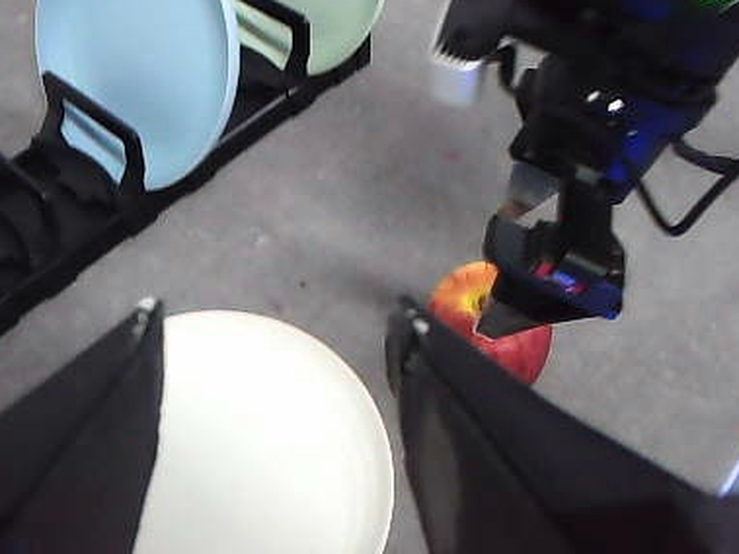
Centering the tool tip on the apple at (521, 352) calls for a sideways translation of 13 cm to the right.
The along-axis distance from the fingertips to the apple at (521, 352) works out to 29 cm.
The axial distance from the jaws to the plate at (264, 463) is 29 cm.
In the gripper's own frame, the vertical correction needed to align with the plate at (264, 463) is 26 cm down.
